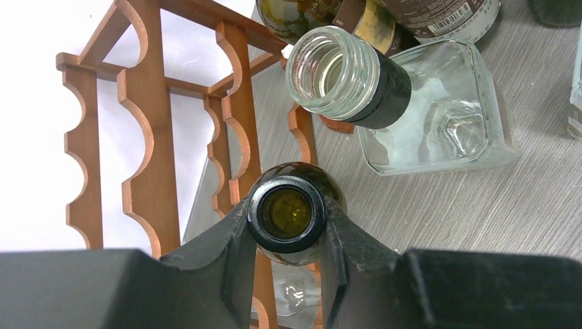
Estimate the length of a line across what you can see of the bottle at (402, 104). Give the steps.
True size: about 6.7 cm
Opposite edges: (395, 174), (409, 49)
Apparent size = sqrt((409 - 395)^2 + (174 - 49)^2) = 126 px
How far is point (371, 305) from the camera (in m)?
0.030
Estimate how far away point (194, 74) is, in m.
0.557
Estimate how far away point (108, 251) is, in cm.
3.4
